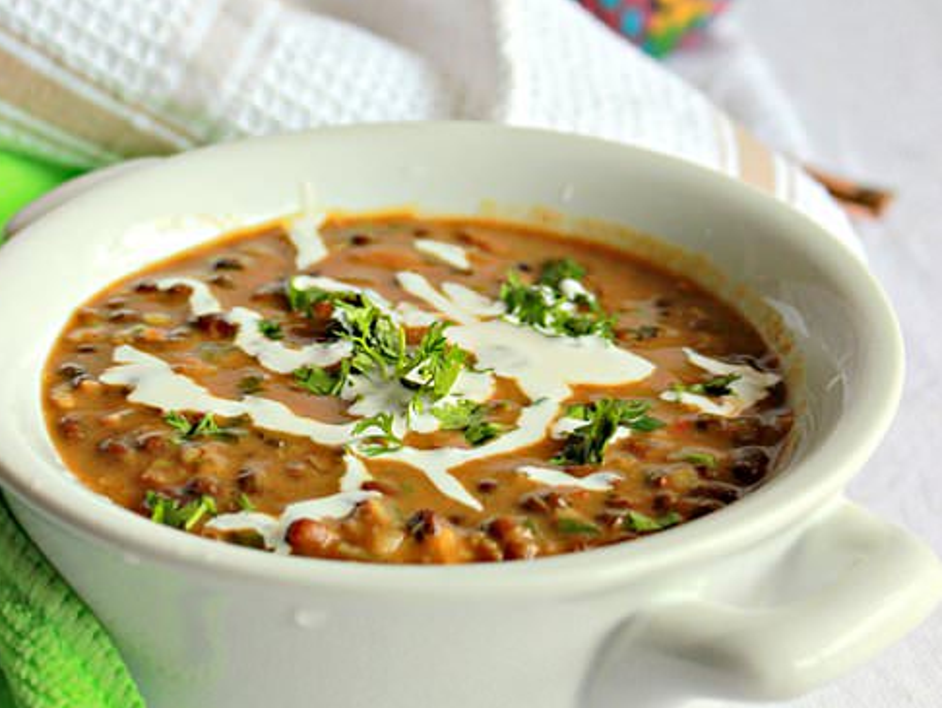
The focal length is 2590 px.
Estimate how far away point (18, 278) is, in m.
0.458
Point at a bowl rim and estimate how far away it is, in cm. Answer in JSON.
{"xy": [464, 580], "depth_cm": 37.2}
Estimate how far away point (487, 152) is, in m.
0.511
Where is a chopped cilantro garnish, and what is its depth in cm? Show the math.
Location: (382, 350)
Endpoints: (291, 303), (458, 373)
Size in pixels = √((458 - 291)² + (373 - 303)²) = 181 px
True size ≈ 3.1 cm
Distance from the camera = focal length × true size / size in pixels = 2590 × 3.1 / 181 = 44.4 cm
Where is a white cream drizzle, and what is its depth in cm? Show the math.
Location: (369, 396)
Endpoints: (101, 377), (652, 369)
Size in pixels = √((652 - 101)² + (377 - 369)²) = 551 px
True size ≈ 9.6 cm
Distance from the camera = focal length × true size / size in pixels = 2590 × 9.6 / 551 = 45.1 cm
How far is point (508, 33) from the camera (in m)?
0.585
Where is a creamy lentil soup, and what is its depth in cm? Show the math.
Location: (415, 390)
Endpoints: (43, 385), (787, 408)
Size in pixels = √((787 - 43)² + (408 - 385)²) = 744 px
True size ≈ 12.7 cm
Distance from the camera = focal length × true size / size in pixels = 2590 × 12.7 / 744 = 44.2 cm
